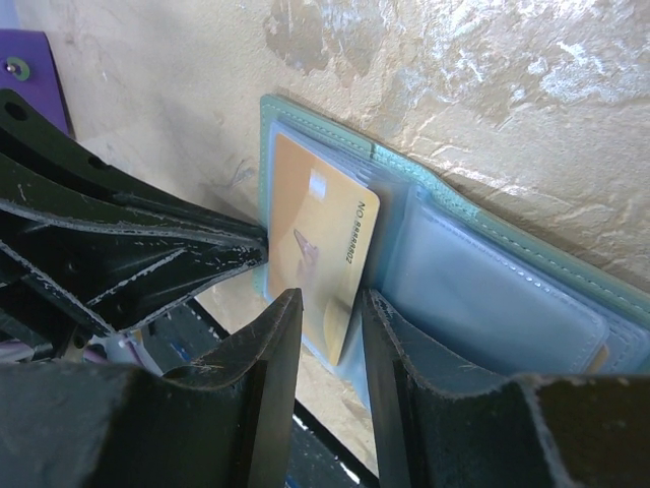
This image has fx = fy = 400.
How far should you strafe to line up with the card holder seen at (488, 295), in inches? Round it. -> 2 to the right
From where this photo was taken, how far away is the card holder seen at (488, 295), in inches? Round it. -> 4
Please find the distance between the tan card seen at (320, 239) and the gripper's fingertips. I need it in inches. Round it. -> 1
